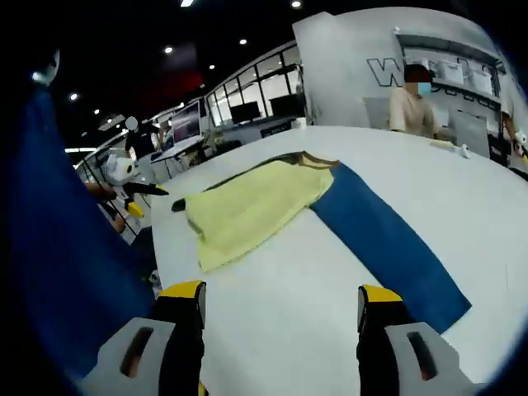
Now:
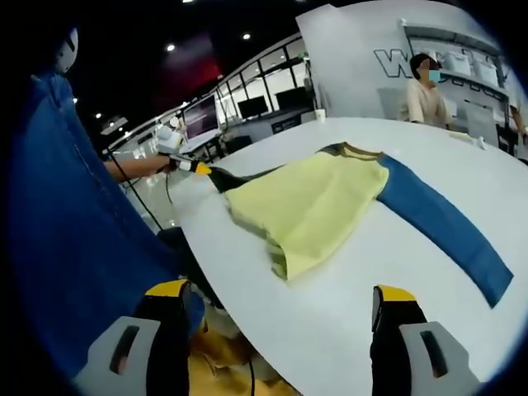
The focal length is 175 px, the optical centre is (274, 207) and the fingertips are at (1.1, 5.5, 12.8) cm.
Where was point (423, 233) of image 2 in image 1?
[343, 243]
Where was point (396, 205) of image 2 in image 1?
[326, 213]
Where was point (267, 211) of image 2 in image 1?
[209, 215]
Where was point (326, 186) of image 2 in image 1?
[267, 193]
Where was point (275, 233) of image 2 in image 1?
[207, 234]
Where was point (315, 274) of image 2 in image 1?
[227, 269]
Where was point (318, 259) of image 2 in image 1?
[229, 257]
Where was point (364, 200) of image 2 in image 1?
[294, 207]
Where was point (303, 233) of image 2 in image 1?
[227, 234]
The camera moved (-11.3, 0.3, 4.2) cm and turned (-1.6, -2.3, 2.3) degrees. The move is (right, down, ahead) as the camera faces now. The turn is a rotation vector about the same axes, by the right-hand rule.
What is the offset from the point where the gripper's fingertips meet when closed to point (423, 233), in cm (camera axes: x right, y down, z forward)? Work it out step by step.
Match in image 1: (343, 243)
Lens distortion: too large to triangulate
Depth by eye ≈ 19.6 cm
Right of the camera ≈ 23.0 cm
Down from the camera ≈ 4.1 cm
From the fingertips = (right, down, depth) − fingertips = (23.0, 4.1, 19.6) − (1.1, 5.5, 12.8) = (21.9, -1.4, 6.8) cm
If I closed now, would that point be between the fingertips? no
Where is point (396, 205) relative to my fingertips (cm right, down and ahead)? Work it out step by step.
Match in image 1: (326, 213)
Lens distortion: too large to triangulate
Depth by eye ≈ 25.7 cm
Right of the camera ≈ 21.6 cm
Down from the camera ≈ -0.4 cm
From the fingertips = (right, down, depth) − fingertips = (21.6, -0.4, 25.7) − (1.1, 5.5, 12.8) = (20.5, -5.9, 12.9) cm
If I closed now, would that point be between the fingertips? no
